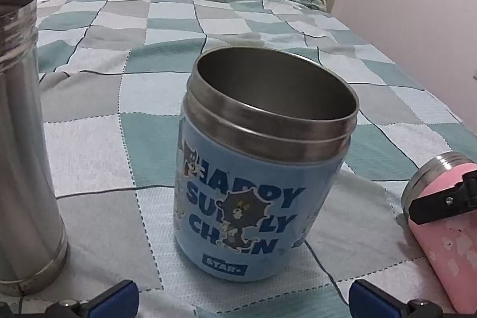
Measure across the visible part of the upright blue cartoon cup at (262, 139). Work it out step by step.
Physical size ≈ 12.5 cm
Edge pixels: (228, 279), (284, 52)
Size in the image = √((284 − 228)² + (279 − 52)²) = 234 px
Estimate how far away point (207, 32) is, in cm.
51.6
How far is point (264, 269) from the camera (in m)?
0.173
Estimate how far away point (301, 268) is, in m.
0.202
